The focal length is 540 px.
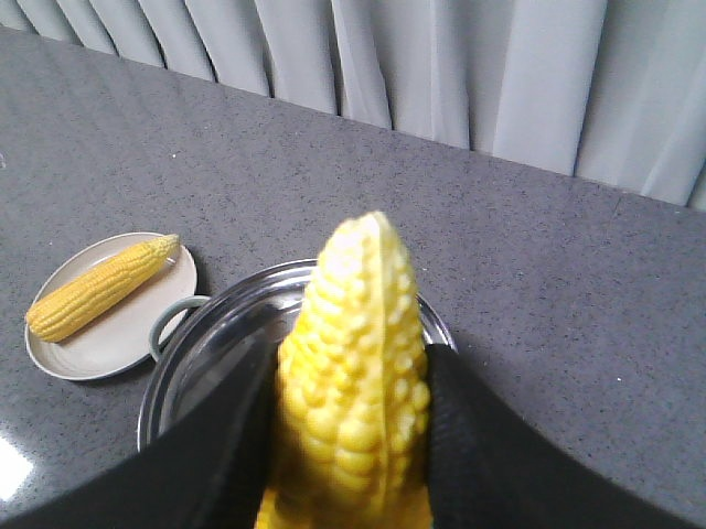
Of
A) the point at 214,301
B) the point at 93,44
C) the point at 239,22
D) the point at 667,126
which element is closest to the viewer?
the point at 214,301

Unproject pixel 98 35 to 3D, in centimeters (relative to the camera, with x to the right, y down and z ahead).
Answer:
(-46.3, -38.6, 99.2)

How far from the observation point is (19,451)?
21.37 inches

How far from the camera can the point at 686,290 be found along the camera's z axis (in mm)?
530

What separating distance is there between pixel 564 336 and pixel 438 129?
1.029 ft

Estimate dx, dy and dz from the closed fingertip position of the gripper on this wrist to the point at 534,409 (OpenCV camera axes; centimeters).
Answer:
(15.9, 11.3, 36.3)

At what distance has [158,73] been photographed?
952 millimetres

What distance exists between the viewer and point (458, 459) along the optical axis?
90 millimetres

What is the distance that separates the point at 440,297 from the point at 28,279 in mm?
517

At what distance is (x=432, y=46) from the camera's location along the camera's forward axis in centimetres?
60.1

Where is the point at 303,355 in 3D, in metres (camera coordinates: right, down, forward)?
(-0.010, 0.020, 0.103)

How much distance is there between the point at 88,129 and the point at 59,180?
0.379 feet

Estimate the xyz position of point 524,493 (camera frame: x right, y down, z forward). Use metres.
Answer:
(0.020, 0.030, 0.066)

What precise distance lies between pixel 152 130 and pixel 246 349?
0.511m

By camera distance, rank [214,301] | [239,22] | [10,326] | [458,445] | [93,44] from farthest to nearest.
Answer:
1. [93,44]
2. [239,22]
3. [10,326]
4. [214,301]
5. [458,445]

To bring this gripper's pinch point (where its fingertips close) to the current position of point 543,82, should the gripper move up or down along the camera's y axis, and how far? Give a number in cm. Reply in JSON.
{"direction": "up", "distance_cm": 20.4}

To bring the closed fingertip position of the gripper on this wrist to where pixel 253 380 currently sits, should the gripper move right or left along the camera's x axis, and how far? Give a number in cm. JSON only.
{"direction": "left", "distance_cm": 1.8}

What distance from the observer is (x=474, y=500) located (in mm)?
81

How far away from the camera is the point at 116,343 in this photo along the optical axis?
598mm

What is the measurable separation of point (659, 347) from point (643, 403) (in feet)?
0.195

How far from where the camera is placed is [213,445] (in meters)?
0.076

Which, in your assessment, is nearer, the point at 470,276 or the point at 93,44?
the point at 470,276

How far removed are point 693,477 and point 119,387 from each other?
0.529 m

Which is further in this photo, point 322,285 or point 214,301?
point 214,301

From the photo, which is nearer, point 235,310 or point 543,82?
point 235,310

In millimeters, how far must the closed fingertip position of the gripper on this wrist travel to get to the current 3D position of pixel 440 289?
467

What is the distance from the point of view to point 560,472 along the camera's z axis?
0.236 ft
